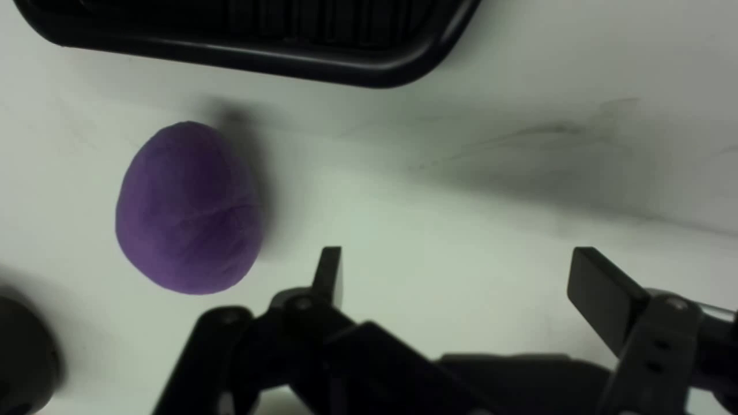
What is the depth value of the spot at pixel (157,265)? 191 mm.
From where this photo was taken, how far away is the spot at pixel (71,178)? 287 mm.
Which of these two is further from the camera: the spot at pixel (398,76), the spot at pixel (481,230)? The spot at pixel (481,230).
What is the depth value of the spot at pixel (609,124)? 172 mm.
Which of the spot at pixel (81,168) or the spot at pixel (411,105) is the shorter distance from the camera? The spot at pixel (411,105).
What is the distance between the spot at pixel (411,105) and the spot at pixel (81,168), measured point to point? 228 mm.
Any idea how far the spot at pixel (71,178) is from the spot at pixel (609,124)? 322 mm.
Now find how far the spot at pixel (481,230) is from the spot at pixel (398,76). 82 mm.
